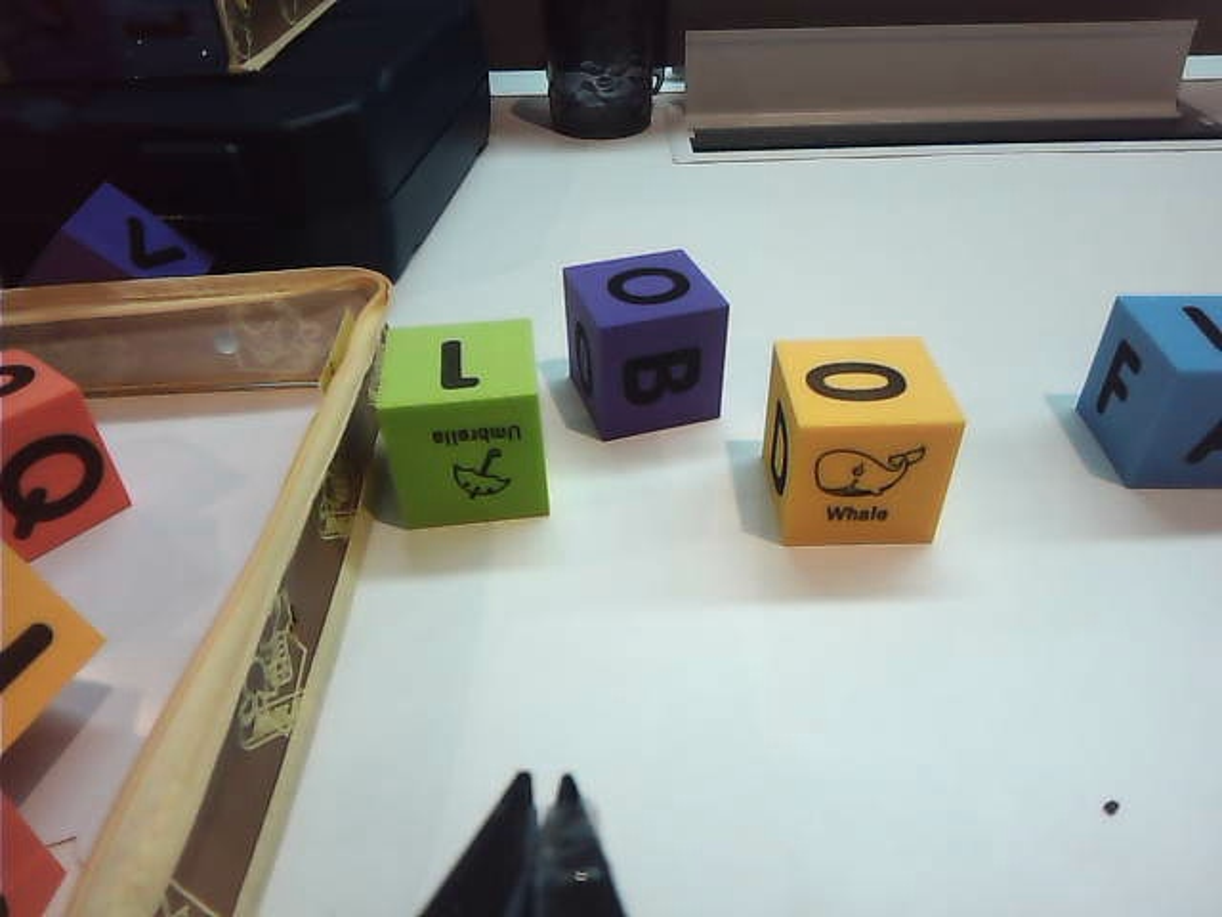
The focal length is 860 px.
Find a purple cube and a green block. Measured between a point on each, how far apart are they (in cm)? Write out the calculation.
Purple cube: pixel (646, 316), depth ≈ 31.2 cm
Green block: pixel (461, 425), depth ≈ 27.4 cm
Difference across the image ≈ 7.2 cm
Depth difference = 31.2 - 27.4 = 3.8 cm
Straight-line distance = sqrt(difference across the image^2 + depth difference^2) = sqrt(7.2^2 + 3.8^2) = 8.1 cm
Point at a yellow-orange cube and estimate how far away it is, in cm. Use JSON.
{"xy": [863, 430], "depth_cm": 25.9}
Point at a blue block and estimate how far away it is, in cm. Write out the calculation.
Pixel: (1152, 392)
Opposite edges: (1149, 297), (1149, 486)
Size in pixels = 486 - 297 = 189 px
True size ≈ 6.8 cm
Depth = focal length * true size / size in pixels = 860 * 6.8 / 189 = 30.9 cm
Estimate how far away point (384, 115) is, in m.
0.413
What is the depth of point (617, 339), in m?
0.311
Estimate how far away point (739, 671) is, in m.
0.250
